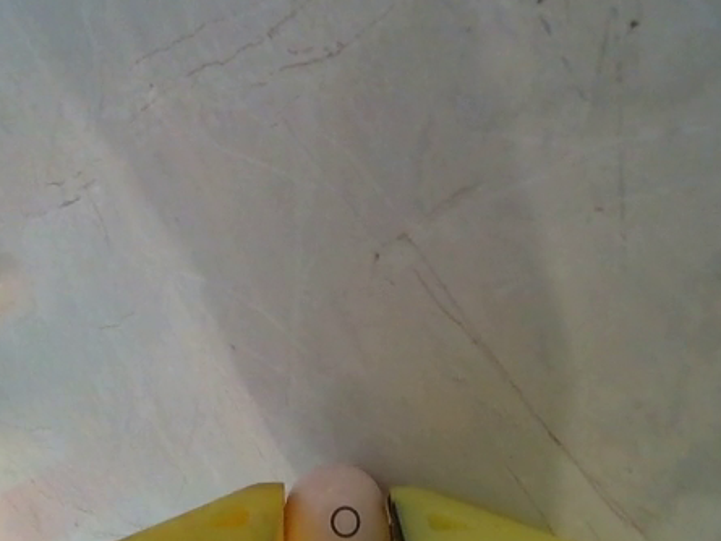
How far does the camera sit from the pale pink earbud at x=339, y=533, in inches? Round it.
3 in

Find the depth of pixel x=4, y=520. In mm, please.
235 mm

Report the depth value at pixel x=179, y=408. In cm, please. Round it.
13 cm

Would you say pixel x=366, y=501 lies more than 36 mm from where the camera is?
yep

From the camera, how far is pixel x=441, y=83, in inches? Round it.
3 in

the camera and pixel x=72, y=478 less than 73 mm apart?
nope

